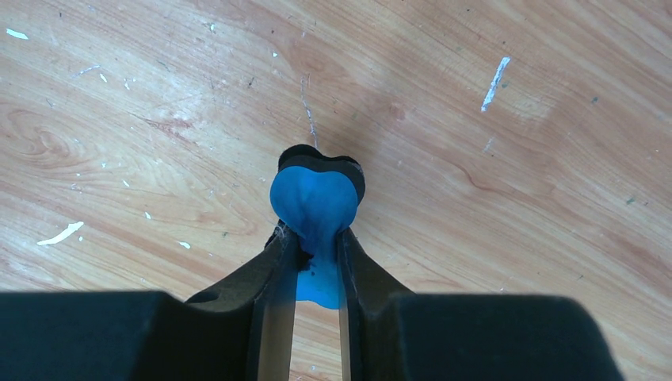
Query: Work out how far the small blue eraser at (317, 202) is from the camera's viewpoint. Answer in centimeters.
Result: 12.4 cm.
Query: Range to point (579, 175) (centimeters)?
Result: 18.0 cm.
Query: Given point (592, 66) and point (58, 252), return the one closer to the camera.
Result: Point (592, 66).
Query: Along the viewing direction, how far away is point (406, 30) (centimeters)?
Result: 15.1 cm.
